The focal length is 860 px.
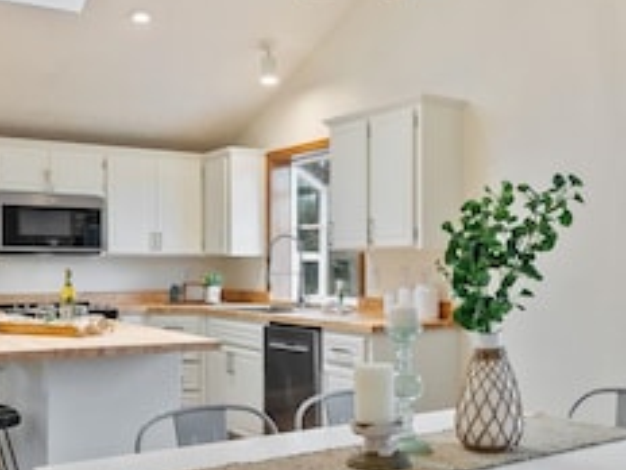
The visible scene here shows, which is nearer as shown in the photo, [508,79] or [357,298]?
[508,79]

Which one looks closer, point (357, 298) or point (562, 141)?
point (562, 141)

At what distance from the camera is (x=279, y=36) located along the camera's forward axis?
5.98 meters

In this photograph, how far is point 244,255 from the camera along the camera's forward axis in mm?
6725

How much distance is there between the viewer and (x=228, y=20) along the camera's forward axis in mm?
5735

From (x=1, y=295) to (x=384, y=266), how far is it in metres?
2.92

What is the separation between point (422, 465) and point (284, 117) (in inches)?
187

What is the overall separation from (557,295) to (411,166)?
1.14 m

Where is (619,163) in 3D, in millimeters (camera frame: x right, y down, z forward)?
(1409, -322, 3941)

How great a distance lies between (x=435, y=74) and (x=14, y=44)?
265cm

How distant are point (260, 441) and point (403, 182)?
280 cm

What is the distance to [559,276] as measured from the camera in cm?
420

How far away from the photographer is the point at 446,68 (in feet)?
16.5

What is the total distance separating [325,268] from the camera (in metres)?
6.29

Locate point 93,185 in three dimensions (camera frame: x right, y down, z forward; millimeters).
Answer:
(-1630, -359, 6478)

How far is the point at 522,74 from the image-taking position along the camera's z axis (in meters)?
4.49

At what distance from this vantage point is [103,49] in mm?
5785

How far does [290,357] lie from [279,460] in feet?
10.6

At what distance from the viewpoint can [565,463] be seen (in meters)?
2.14

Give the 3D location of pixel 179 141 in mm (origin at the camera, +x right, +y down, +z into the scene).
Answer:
(-1085, -747, 7117)
